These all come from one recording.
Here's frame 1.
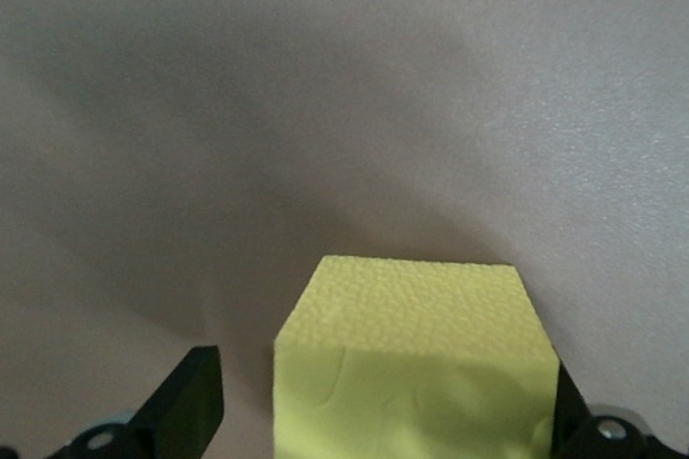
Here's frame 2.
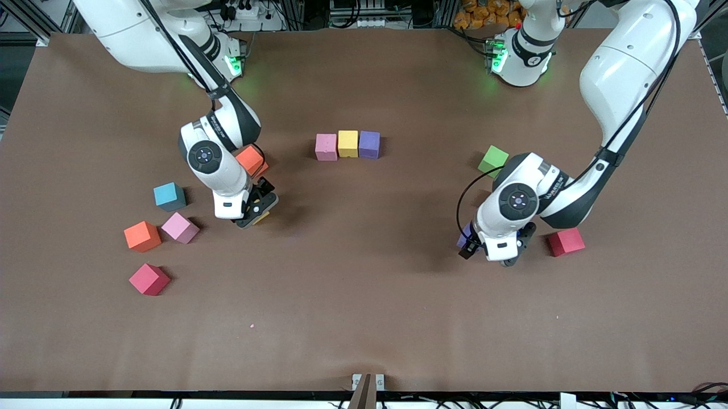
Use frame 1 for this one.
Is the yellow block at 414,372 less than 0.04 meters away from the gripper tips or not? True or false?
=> False.
